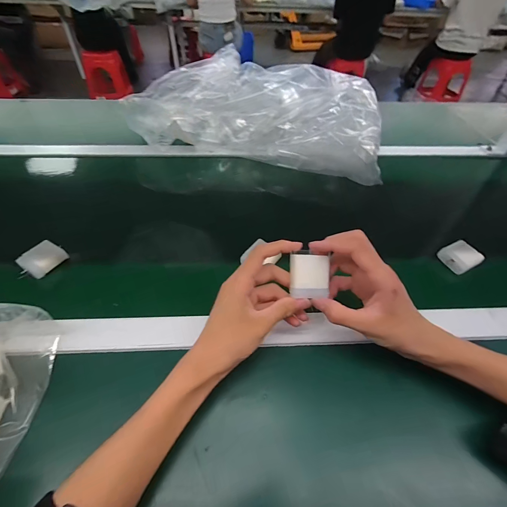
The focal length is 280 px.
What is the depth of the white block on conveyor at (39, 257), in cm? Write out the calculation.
Edge pixels: (24, 272), (59, 246)
Real size ≈ 6.2 cm
Size in the image = √((59 − 24)² + (272 − 246)²) = 44 px
Distance = focal length × real size ÷ size in the image = 280 × 6.2 ÷ 44 = 39.5 cm
